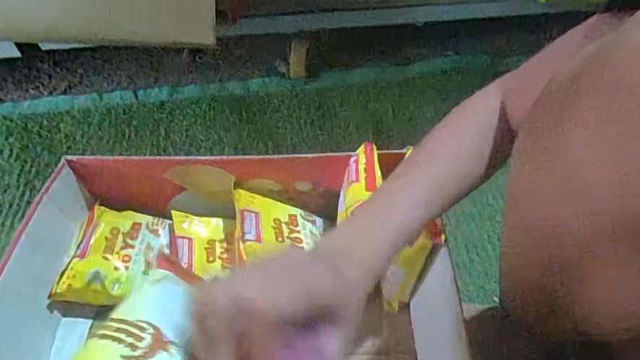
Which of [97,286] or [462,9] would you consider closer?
[97,286]

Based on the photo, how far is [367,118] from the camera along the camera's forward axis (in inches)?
26.30

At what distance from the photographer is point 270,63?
71.3cm

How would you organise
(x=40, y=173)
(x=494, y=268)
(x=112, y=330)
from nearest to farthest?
(x=112, y=330) → (x=494, y=268) → (x=40, y=173)

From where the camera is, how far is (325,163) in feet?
1.46

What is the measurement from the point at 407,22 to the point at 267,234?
1.505 feet

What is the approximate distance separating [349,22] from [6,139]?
0.54m

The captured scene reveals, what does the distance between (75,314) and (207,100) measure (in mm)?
357

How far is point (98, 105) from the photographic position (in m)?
0.66

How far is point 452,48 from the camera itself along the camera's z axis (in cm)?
74.0

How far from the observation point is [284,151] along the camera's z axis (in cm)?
62.1

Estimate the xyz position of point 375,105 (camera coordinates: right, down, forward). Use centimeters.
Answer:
(9.0, -12.2, 68.1)

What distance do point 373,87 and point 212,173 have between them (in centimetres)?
35.4

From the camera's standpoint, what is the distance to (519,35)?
738 mm

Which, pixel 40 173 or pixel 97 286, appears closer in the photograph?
pixel 97 286

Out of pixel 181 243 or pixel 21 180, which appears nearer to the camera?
pixel 181 243

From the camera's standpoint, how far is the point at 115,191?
478mm

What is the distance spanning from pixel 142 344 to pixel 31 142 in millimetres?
545

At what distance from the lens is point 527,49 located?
0.76 m

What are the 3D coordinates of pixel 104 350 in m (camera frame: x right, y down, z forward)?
(-0.101, 0.080, 0.195)

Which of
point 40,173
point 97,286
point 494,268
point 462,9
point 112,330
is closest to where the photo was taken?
point 112,330

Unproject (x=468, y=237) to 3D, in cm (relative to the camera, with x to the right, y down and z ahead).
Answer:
(19.5, 7.5, 54.7)

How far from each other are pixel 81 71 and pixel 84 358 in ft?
2.12
